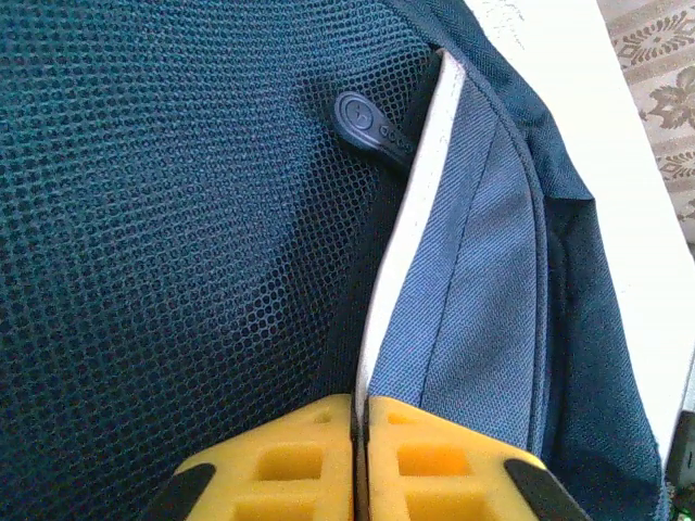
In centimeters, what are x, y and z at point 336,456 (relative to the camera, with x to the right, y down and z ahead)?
(-0.2, 3.0, 6.5)

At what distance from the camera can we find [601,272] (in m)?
0.165

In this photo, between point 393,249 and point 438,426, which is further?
point 393,249

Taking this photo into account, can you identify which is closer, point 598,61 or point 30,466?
point 30,466

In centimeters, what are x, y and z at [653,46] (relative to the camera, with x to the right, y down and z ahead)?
(28.2, -20.1, 39.1)

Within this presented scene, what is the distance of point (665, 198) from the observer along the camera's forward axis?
397 millimetres

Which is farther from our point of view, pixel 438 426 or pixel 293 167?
pixel 293 167

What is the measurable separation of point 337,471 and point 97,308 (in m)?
0.051

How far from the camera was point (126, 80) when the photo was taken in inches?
3.23

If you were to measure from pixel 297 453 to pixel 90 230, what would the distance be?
0.054 metres

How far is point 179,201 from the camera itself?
8.6 cm

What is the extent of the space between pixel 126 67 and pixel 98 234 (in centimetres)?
3.4

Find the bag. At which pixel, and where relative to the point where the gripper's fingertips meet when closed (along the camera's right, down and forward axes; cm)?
[478, 282], offset (3.4, -2.8, 2.5)

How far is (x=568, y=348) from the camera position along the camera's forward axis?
164mm

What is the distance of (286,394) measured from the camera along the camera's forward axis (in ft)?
0.304

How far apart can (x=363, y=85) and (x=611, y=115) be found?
12.09 inches

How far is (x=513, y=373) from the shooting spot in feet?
0.387

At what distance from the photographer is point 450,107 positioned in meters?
0.115
